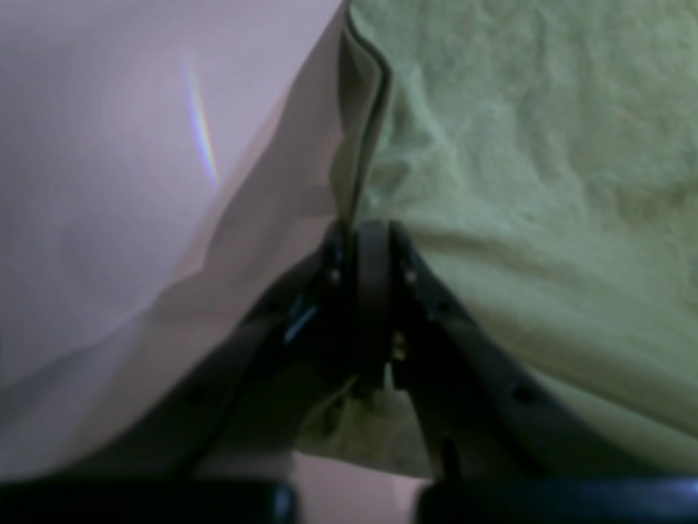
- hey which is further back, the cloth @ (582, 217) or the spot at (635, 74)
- the spot at (635, 74)
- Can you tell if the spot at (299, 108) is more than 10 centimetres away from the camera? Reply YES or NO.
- YES
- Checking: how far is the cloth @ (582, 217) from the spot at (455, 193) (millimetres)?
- 67 millimetres
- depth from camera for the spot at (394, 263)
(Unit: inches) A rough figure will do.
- 4 inches
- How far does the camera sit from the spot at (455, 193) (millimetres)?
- 166 millimetres
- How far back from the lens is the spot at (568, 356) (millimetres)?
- 164 millimetres
